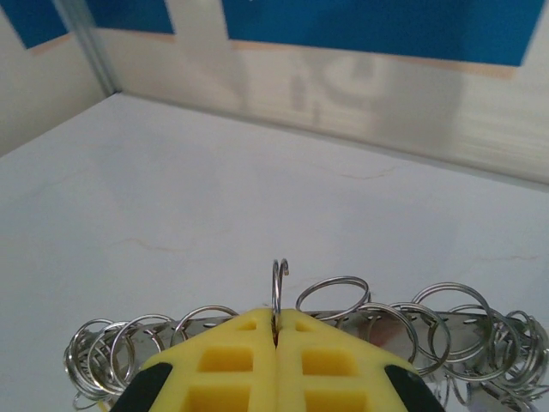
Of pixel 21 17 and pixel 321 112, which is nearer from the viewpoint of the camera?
pixel 321 112

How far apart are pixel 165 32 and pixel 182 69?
0.07 m

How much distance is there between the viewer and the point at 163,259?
399 millimetres

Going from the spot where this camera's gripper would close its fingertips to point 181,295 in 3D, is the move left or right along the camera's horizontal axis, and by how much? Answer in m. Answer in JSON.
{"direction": "left", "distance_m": 0.099}

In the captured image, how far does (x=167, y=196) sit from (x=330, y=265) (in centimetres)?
25.6

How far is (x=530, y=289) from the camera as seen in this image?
0.32 m

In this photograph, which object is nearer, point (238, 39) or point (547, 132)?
point (547, 132)

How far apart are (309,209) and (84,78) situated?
0.66m

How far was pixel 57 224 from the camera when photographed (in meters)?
0.47

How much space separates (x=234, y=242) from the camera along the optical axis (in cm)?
40.5

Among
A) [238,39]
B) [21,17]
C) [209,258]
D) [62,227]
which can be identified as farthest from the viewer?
[21,17]

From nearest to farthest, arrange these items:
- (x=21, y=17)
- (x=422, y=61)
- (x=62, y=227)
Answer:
(x=422, y=61), (x=62, y=227), (x=21, y=17)

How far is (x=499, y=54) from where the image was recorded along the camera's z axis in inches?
14.75

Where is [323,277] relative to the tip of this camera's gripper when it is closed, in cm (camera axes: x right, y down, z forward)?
(5.2, 4.2, 26.1)

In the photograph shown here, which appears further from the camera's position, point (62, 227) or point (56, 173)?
point (56, 173)

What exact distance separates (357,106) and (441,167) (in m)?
0.15

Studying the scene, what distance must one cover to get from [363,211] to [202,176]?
0.24 meters

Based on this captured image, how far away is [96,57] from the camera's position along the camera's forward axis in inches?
30.07

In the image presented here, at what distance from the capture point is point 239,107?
63.8cm

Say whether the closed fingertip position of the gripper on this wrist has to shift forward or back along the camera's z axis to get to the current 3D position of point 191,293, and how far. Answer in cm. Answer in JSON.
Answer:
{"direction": "forward", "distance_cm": 26.5}

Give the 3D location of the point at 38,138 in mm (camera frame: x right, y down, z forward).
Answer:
(-466, -134, 662)

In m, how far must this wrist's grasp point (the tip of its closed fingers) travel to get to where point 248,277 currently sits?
0.28

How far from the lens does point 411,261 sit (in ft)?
1.17

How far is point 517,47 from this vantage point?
0.36 meters

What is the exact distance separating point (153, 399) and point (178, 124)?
2.068 ft

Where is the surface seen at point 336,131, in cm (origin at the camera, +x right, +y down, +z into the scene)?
(10.5, -12.2, 55.4)

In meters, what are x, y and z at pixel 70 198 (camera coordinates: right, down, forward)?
(-0.306, -0.011, 0.507)
